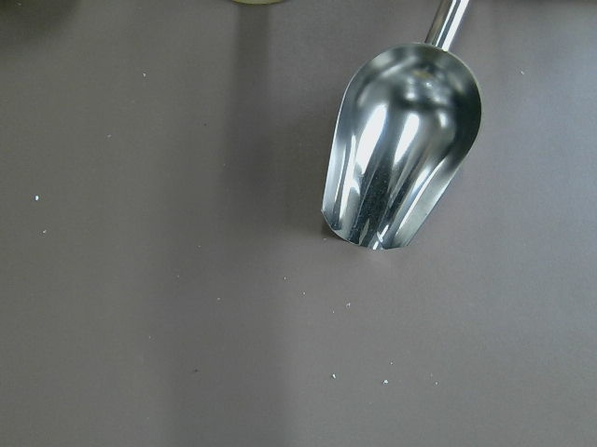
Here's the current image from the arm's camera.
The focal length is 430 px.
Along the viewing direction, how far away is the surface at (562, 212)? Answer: 13 in
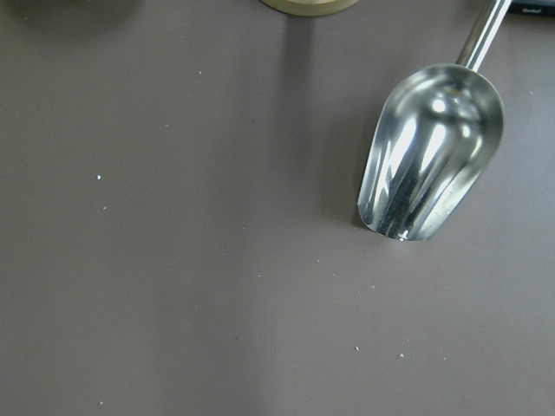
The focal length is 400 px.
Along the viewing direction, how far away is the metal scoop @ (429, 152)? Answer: 13 in
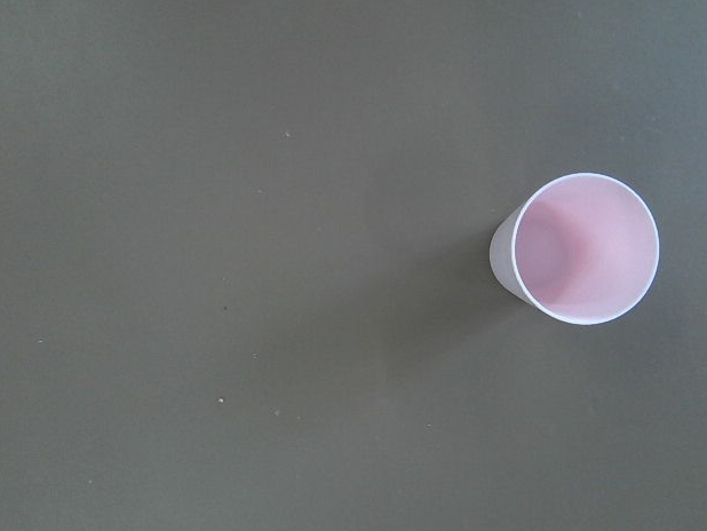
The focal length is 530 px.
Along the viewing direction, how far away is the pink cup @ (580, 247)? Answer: 13 in
